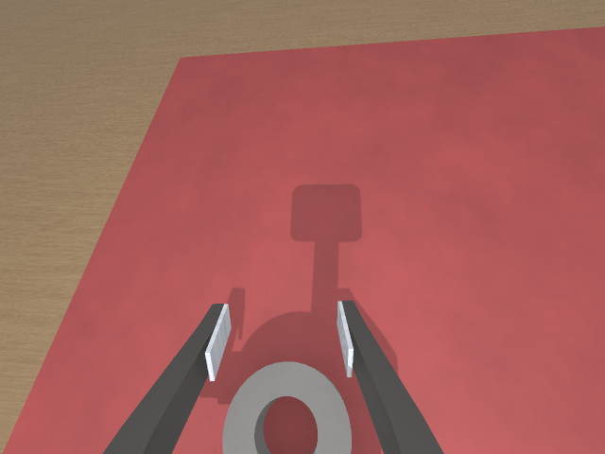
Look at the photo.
(1) Can you tell how far pixel x=31, y=116 is from the camera?
(A) 2.6 meters
(B) 1.8 meters
Solution: (B) 1.8 meters
(2) Along the viewing direction, how far away is pixel x=44, y=151?
(A) 1.6 meters
(B) 0.8 meters
Solution: (A) 1.6 meters
(3) Is it pixel x=288, y=318 or pixel x=354, y=41 that's closer to the camera?
(A) pixel x=288, y=318
(B) pixel x=354, y=41
Solution: (A) pixel x=288, y=318
(4) Quick one: pixel x=31, y=175 nearer the lens than pixel x=274, y=159?
(A) No
(B) Yes
Solution: (A) No
(5) Between pixel x=354, y=41 and pixel x=31, y=116, what's the distance?
(A) 2.1 meters
(B) 4.5 meters
Solution: (A) 2.1 meters
(6) Taking depth into account, what's the distance between pixel x=44, y=151 and pixel x=288, y=318?
(A) 4.4 meters
(B) 0.5 meters
(C) 1.0 meters
(D) 2.1 meters
Solution: (D) 2.1 meters
(7) Now find how far pixel x=31, y=175 is from pixel x=455, y=133.
(A) 0.4 meters
(B) 1.2 meters
(C) 0.7 meters
(D) 2.1 meters
Solution: (D) 2.1 meters
